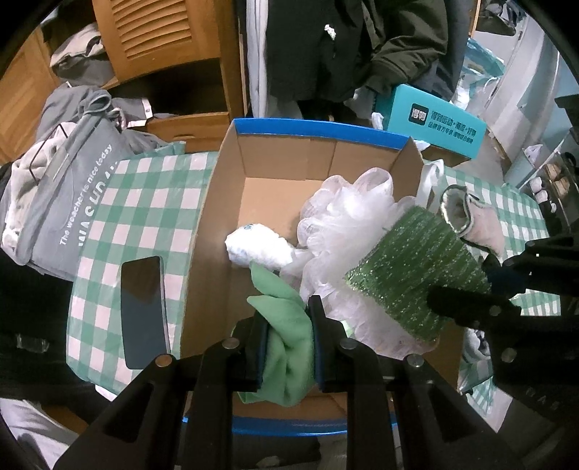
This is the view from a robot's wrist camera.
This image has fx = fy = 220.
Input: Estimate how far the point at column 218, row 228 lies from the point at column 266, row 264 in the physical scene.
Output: about 0.065 meters
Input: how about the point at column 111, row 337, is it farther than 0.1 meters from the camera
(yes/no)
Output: yes
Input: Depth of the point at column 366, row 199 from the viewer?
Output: about 0.174 meters
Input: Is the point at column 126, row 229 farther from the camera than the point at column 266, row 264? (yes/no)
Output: yes
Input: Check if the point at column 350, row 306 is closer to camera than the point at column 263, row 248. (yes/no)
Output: yes
